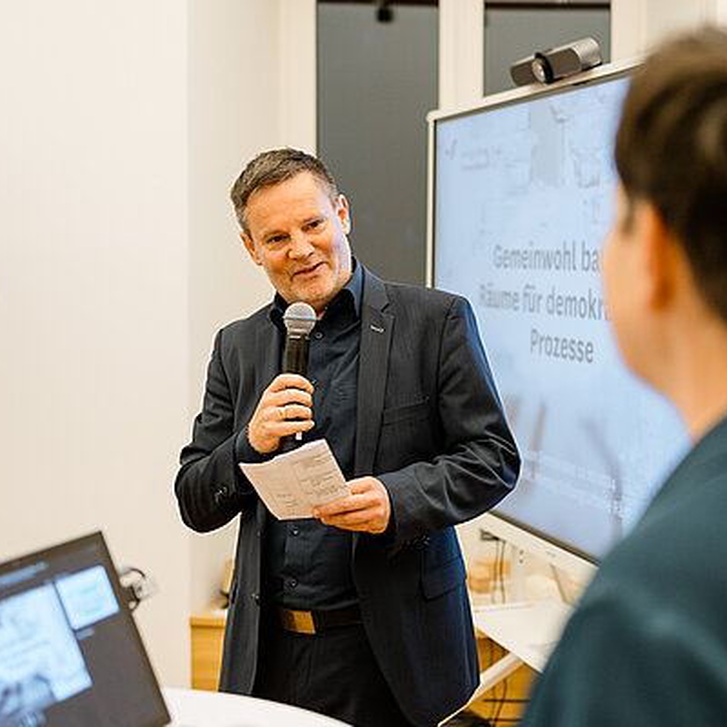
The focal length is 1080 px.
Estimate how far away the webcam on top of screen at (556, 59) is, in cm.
262.5
